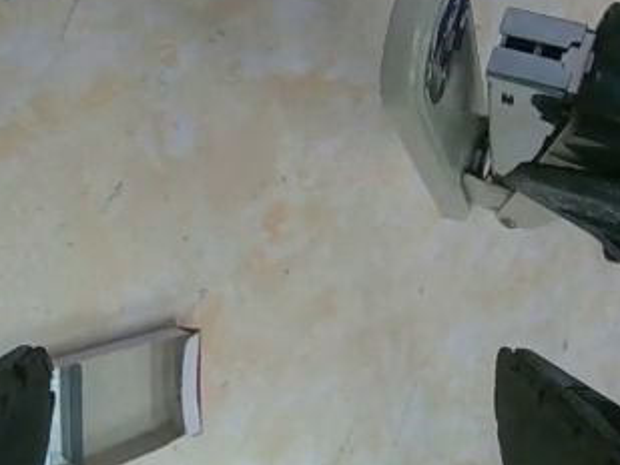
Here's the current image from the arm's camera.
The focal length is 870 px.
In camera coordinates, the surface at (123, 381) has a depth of 11.1 in.
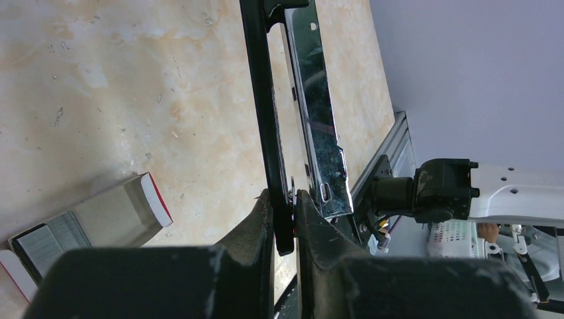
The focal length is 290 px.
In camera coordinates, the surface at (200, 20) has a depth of 9.2 in.
